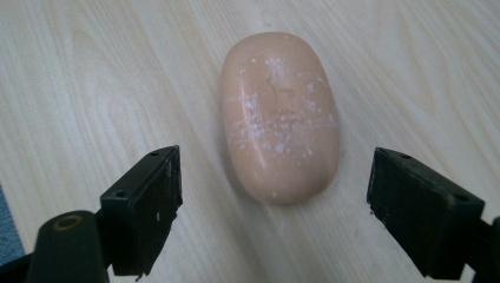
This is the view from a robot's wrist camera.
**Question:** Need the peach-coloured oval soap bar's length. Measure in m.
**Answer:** 0.088 metres.

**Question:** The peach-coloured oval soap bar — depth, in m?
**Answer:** 0.121 metres.

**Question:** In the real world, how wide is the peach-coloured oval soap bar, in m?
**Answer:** 0.054 metres.

